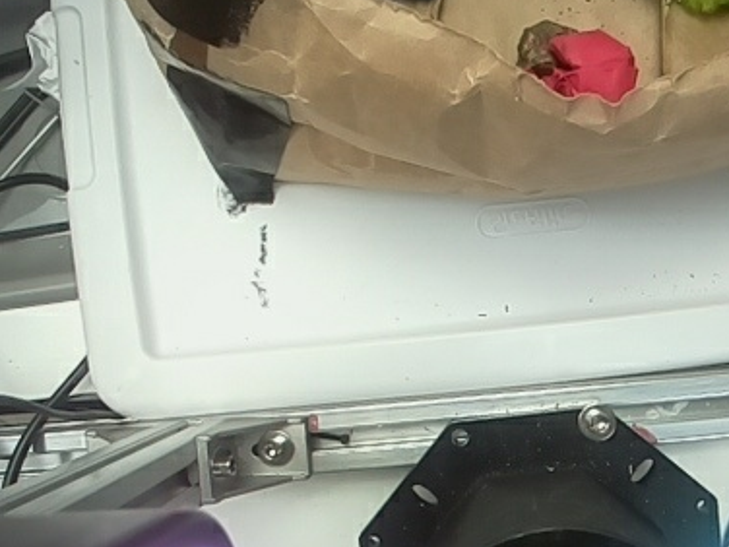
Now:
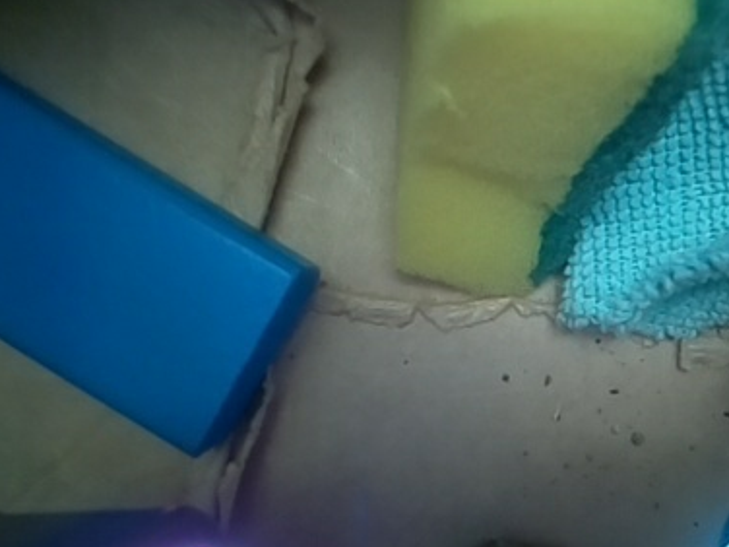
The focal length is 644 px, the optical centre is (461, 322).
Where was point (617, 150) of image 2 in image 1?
out of view
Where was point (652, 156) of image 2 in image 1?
out of view
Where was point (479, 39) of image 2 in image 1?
out of view
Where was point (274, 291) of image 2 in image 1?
out of view
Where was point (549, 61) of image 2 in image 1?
out of view
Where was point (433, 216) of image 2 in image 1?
out of view
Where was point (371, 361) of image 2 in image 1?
out of view
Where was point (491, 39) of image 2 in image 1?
out of view
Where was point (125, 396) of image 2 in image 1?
out of view
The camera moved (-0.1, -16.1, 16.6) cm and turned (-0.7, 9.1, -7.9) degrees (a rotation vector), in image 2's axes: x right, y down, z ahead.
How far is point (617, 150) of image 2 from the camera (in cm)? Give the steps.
In image 1: out of view, so can't triangulate
Estimated depth ≈ 7.4 cm
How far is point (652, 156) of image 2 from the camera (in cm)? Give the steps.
In image 1: out of view, so can't triangulate
Estimated depth ≈ 9.2 cm
